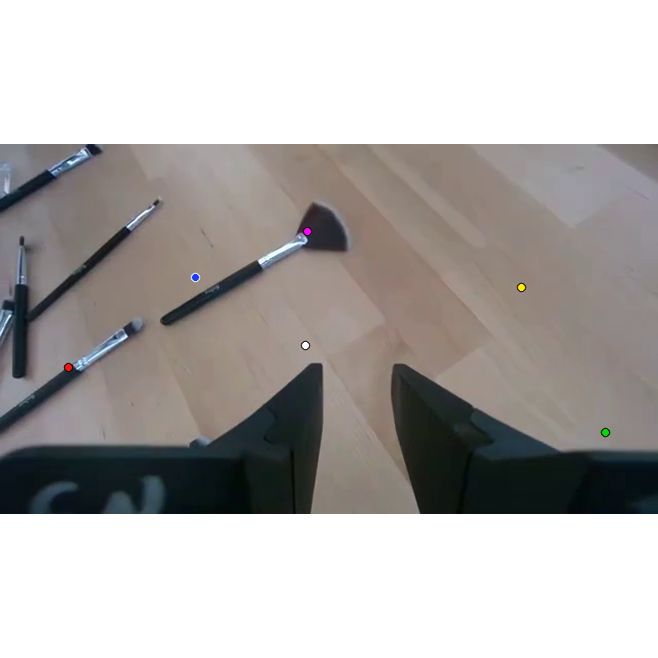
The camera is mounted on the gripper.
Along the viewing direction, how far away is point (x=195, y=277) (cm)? 25.9 cm
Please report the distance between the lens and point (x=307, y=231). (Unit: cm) 25.7 cm
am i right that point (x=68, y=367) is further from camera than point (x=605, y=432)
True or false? true
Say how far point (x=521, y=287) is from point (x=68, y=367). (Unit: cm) 32.1 cm
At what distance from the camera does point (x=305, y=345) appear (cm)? 22.5 cm
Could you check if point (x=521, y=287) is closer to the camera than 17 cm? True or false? false
